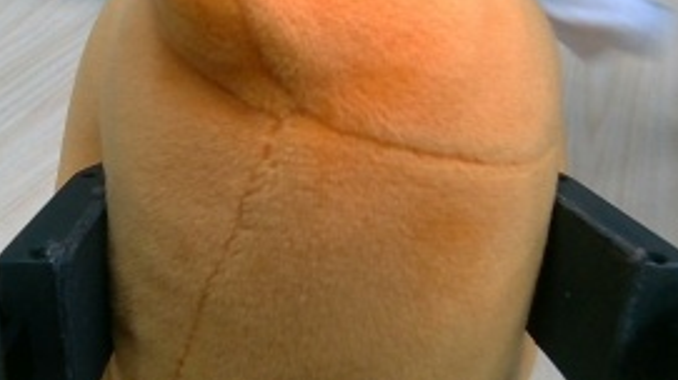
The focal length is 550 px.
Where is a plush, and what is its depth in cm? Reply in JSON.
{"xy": [316, 103], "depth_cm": 5.8}
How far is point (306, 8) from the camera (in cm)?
5.6
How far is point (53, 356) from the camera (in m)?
0.066
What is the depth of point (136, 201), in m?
0.067
